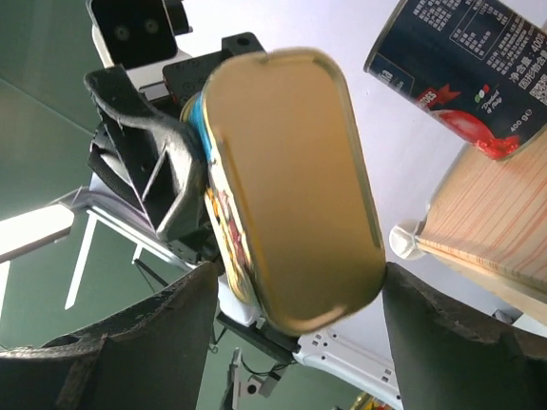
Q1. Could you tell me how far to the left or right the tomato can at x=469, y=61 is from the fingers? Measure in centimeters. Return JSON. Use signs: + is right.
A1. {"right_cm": 9.4}

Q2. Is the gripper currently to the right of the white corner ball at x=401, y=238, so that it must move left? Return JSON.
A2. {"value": false}

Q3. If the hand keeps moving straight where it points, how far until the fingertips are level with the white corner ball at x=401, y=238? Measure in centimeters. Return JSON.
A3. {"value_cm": 10.6}

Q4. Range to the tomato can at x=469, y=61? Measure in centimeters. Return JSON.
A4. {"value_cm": 20.4}

